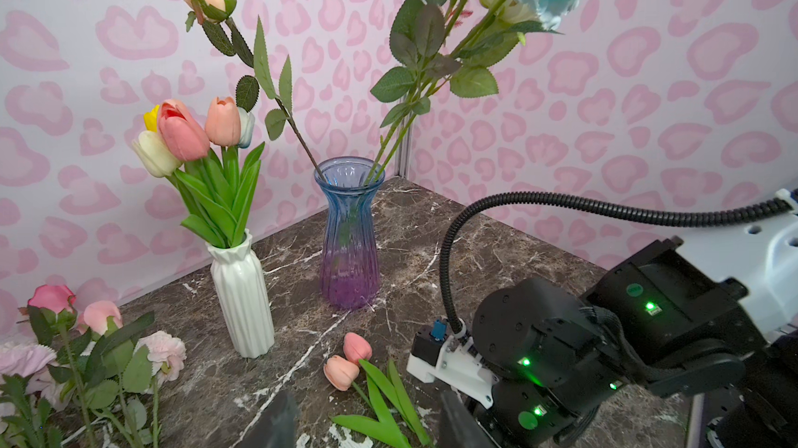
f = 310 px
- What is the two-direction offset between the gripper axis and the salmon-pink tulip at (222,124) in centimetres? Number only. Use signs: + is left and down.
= [+14, -4]
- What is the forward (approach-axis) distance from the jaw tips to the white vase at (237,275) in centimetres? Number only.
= 25
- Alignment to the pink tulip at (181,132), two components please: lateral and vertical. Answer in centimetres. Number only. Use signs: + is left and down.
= [+15, -4]
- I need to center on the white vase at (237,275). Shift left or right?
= left
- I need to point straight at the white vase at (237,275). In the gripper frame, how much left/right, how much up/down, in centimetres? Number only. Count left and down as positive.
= [+15, +13]
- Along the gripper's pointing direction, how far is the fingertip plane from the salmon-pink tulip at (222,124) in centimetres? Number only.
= 25
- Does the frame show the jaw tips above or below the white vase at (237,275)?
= below
